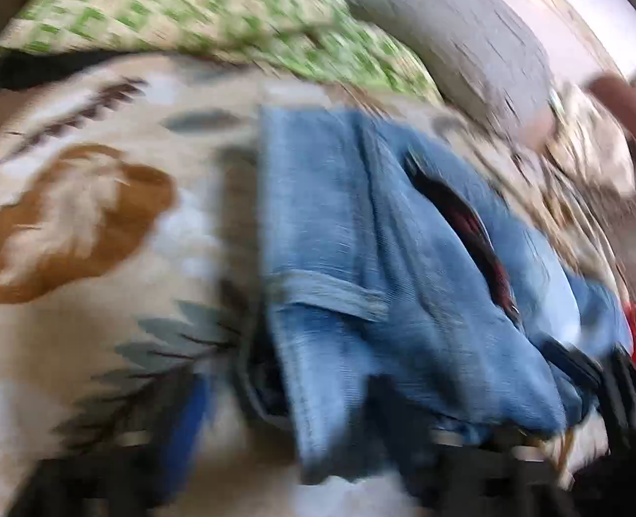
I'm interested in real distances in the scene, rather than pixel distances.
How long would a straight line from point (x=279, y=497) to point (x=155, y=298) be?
107 mm
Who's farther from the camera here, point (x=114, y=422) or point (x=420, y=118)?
point (x=420, y=118)
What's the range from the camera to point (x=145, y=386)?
104 mm
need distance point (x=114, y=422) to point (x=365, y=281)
119 mm
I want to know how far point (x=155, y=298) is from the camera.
127 mm
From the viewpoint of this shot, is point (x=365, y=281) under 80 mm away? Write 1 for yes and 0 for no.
0
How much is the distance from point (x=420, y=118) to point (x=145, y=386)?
455 mm
